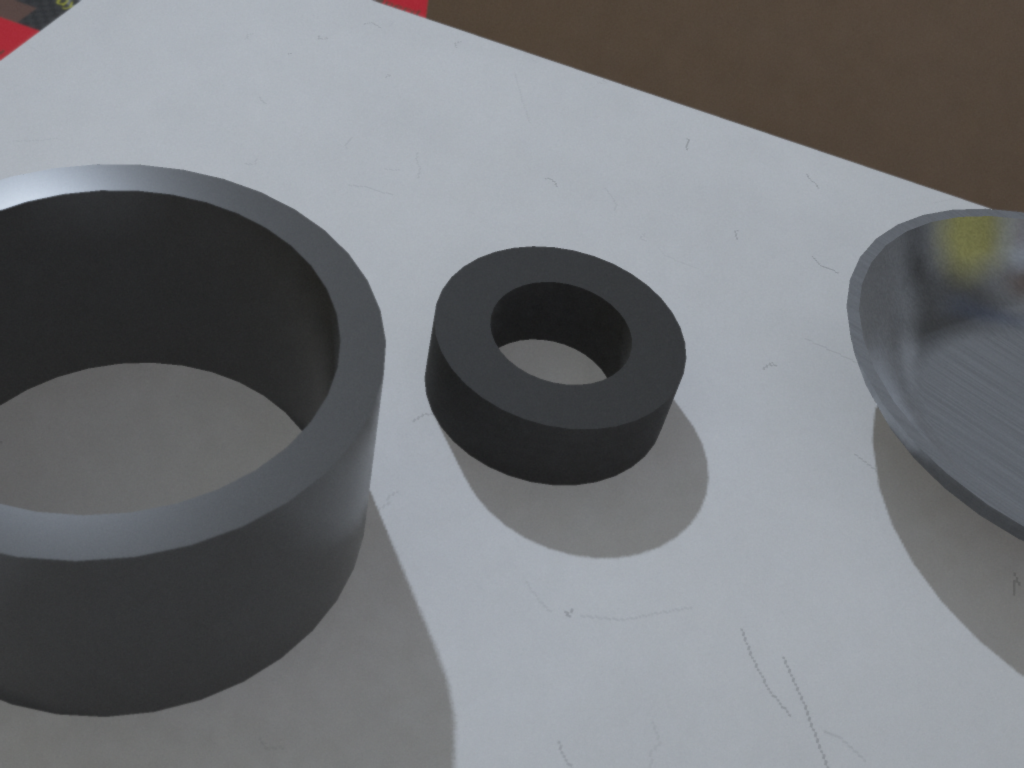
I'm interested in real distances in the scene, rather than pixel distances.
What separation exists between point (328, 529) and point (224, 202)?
6.9cm

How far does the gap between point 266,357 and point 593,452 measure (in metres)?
0.072

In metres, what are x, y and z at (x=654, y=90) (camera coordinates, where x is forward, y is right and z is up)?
(0.711, 0.087, 0.180)

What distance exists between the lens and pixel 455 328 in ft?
0.826

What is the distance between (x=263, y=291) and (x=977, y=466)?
16.7 centimetres

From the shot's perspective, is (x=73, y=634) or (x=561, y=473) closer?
(x=73, y=634)

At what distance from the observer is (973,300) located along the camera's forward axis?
0.307m

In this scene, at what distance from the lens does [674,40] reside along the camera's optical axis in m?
0.685

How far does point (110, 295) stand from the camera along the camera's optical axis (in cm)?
23.9

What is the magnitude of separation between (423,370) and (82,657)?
107mm

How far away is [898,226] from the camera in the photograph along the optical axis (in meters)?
0.295

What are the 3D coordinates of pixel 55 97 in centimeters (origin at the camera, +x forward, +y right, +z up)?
(31.4, -12.3, 7.7)

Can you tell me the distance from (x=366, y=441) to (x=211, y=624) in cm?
3.9

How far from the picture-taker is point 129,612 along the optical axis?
0.584 ft

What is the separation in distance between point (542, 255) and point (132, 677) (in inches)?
5.23

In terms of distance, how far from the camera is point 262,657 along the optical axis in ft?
0.681

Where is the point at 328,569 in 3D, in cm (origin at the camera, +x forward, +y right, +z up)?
(20.9, -3.3, -3.3)

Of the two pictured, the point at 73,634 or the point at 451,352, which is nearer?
the point at 73,634

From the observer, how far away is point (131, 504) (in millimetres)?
230

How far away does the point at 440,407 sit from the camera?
0.835 ft
